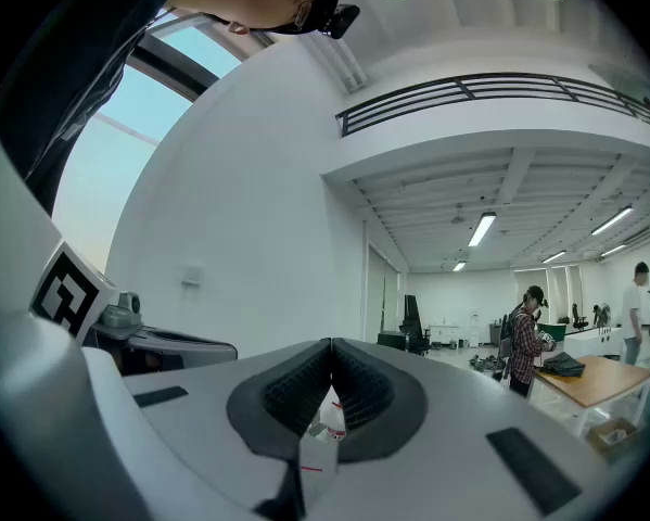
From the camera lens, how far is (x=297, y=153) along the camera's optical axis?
125.7 centimetres

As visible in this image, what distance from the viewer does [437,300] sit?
15.680ft

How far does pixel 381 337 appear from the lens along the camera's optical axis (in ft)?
7.200

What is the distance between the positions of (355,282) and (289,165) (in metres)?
1.504

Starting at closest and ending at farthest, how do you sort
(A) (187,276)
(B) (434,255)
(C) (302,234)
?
1. (A) (187,276)
2. (C) (302,234)
3. (B) (434,255)

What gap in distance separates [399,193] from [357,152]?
989 millimetres

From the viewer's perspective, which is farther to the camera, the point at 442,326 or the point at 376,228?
the point at 442,326

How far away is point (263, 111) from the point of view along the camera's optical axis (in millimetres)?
938

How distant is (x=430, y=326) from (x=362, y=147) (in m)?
5.699

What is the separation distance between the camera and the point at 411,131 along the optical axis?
3.438ft

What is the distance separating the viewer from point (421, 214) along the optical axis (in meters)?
2.373

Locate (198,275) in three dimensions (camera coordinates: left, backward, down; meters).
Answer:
(0.586, -0.653, 0.068)

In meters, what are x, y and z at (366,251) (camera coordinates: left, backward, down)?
(-0.607, -2.361, -0.135)

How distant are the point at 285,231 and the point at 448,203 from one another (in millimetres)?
2318

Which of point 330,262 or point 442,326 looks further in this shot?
point 442,326

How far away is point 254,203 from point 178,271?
0.565 m

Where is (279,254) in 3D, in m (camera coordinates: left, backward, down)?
(0.305, -1.076, -0.039)

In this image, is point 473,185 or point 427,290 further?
point 427,290

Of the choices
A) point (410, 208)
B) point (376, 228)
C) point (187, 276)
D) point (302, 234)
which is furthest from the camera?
point (376, 228)

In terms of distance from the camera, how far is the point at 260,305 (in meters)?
0.935

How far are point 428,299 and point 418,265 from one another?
1.228m

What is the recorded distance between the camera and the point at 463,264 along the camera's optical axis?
3.686 metres

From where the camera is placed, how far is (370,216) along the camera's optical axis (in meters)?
2.500
